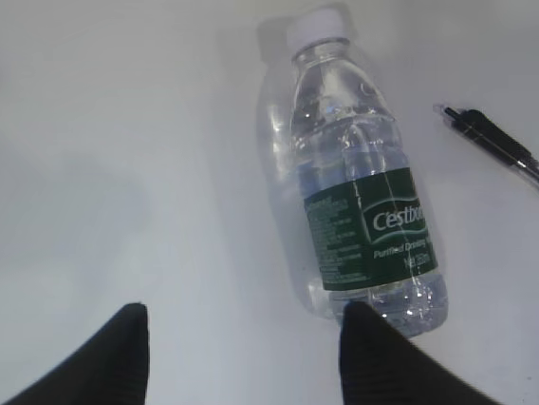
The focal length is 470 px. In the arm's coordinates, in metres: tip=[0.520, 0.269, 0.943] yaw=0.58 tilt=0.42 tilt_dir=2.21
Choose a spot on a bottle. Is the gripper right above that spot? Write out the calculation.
Bottle: at (373, 247)
Spot straight below the gripper: (247, 277)
Offset right in the picture ≈ 0.062 m
Offset up in the picture ≈ 0.020 m
Picture right, in the arm's axes = (cos(yaw), sin(yaw)) = (cos(0.58), sin(0.58)) = (0.836, 0.548)
Picture up, in the arm's axes = (-sin(yaw), cos(yaw)) = (-0.548, 0.836)
Move = offset right × picture right + offset up × picture up = 0.062 × (0.836, 0.548) + 0.020 × (-0.548, 0.836) = (0.041, 0.051) m
Target = tip + move = (0.520, 0.269) + (0.041, 0.051) = (0.561, 0.320) m
Distance to move = √(0.041² + 0.051²) = 0.065 m
Lined up (within 0.02 m)? 0.065 ≥ 0.02, so no
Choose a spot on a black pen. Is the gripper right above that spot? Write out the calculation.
Black pen: at (470, 123)
Spot straight below the gripper: (247, 277)
Offset right in the picture ≈ 0.133 m
Offset up in the picture ≈ 0.094 m
Picture right, in the arm's axes = (cos(yaw), sin(yaw)) = (cos(0.58), sin(0.58)) = (0.836, 0.548)
Picture up, in the arm's axes = (-sin(yaw), cos(yaw)) = (-0.548, 0.836)
Move = offset right × picture right + offset up × picture up = 0.133 × (0.836, 0.548) + 0.094 × (-0.548, 0.836) = (0.060, 0.151) m
Target = tip + move = (0.520, 0.269) + (0.060, 0.151) = (0.580, 0.420) m
Distance to move = √(0.060² + 0.151²) = 0.162 m
Lined up (within 0.02 m)? 0.162 ≥ 0.02, so no
